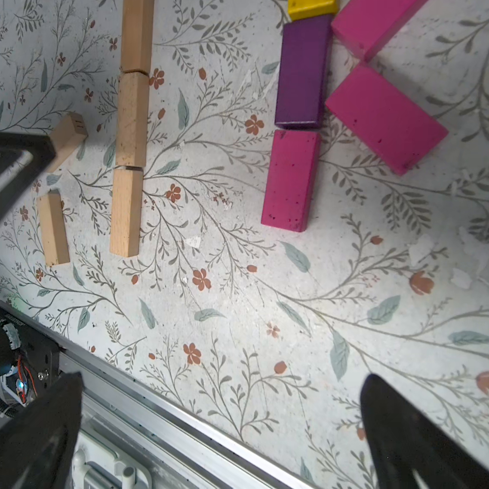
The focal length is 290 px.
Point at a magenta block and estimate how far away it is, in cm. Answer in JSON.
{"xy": [294, 152], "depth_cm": 18.7}
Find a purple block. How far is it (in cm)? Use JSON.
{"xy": [306, 34], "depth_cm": 18.0}
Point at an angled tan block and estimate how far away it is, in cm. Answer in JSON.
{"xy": [125, 212], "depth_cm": 26.5}
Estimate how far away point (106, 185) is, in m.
0.30
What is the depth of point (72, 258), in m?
0.33
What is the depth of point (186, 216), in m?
0.25
